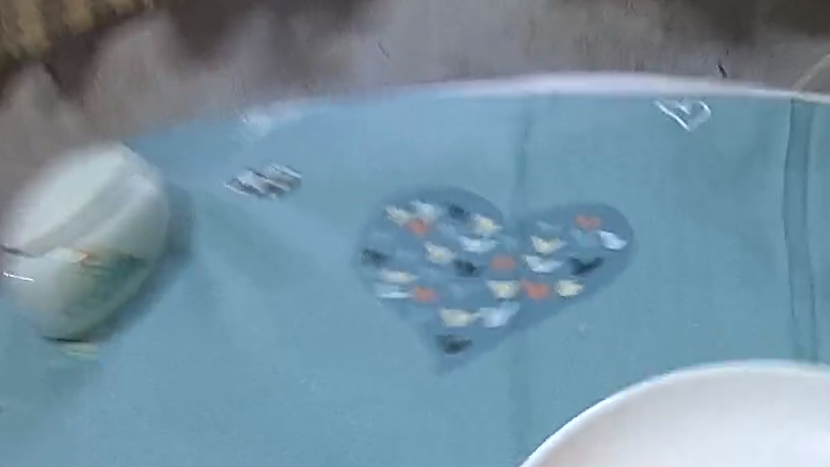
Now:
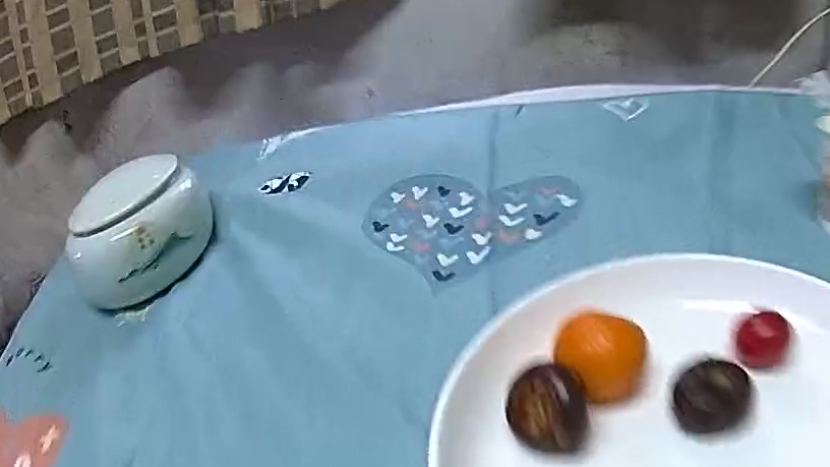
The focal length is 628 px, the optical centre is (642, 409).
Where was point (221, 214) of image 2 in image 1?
[189, 222]
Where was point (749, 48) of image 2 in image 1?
[801, 33]
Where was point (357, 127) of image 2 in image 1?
[359, 110]
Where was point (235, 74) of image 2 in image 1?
[235, 24]
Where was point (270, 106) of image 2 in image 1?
[272, 59]
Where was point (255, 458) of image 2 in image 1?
out of view
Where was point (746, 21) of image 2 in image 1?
[802, 4]
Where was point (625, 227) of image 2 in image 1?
[686, 290]
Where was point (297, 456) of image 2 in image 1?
out of view
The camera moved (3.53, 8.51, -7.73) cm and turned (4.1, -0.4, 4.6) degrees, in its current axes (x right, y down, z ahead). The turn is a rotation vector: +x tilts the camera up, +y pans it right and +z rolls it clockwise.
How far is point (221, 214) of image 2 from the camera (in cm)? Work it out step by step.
In image 1: (189, 222)
Lens distortion: too large to triangulate
Estimated depth: about 43.1 cm
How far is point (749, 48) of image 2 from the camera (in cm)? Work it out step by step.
In image 1: (801, 33)
Lens distortion: too large to triangulate
Estimated depth: about 102.5 cm
